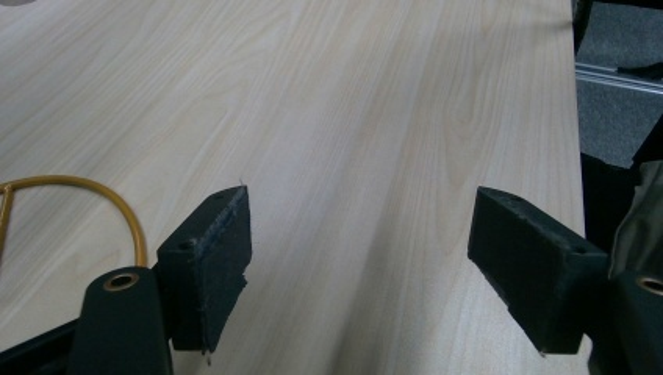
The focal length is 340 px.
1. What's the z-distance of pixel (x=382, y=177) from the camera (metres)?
About 0.204 metres
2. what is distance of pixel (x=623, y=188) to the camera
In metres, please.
About 0.327 metres
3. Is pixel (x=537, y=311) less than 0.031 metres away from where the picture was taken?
No
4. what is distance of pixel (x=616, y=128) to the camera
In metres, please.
About 1.084 metres
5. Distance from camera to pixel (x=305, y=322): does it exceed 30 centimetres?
No
